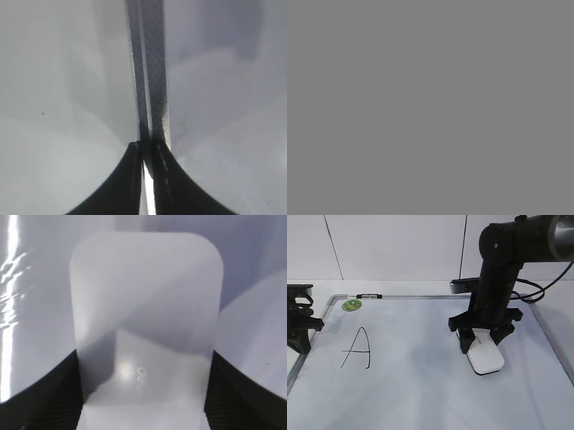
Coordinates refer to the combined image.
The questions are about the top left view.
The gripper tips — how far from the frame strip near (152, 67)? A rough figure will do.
2 in
